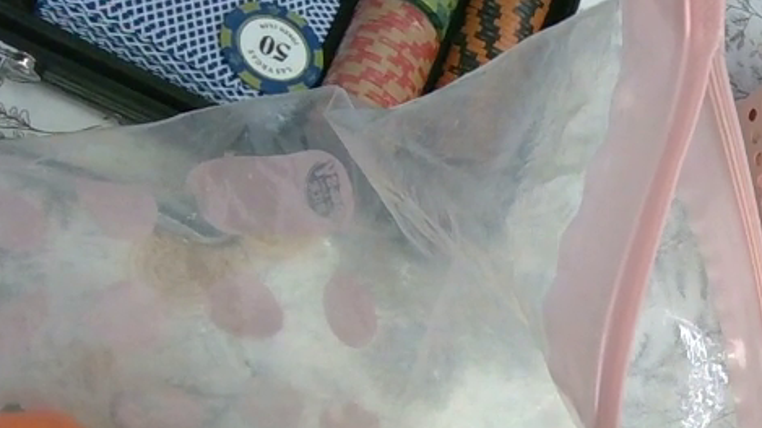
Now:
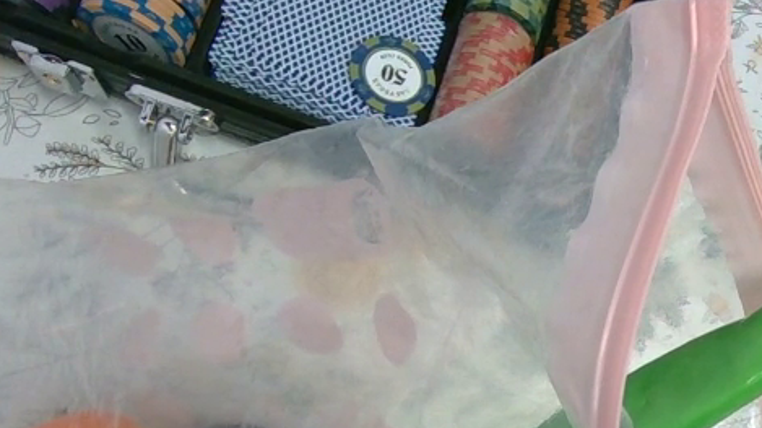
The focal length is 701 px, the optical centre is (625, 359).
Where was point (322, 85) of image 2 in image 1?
[184, 47]
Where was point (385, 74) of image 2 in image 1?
[264, 46]
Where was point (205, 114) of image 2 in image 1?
[22, 58]
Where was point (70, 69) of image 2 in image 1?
out of view
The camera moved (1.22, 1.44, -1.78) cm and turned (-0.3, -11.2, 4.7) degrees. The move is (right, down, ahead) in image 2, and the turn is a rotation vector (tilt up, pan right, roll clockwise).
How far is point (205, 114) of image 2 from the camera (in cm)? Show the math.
Match in image 1: (22, 58)
Lens distortion: too large to triangulate
Depth ≈ 29.8 cm
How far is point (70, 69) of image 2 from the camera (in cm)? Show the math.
Match in image 1: out of view, so can't triangulate
Depth ≈ 28.3 cm
